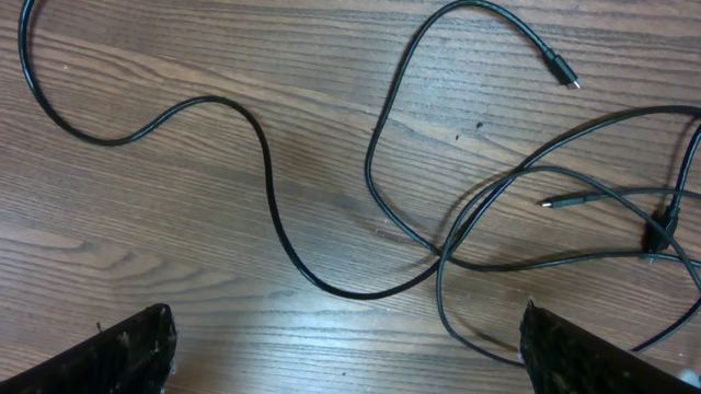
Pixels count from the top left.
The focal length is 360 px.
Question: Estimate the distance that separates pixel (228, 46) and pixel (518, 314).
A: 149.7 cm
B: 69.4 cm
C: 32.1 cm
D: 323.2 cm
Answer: C

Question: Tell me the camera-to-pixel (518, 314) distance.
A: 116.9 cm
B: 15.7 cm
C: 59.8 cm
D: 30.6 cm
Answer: D

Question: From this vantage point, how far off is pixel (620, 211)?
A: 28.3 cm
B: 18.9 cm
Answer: A

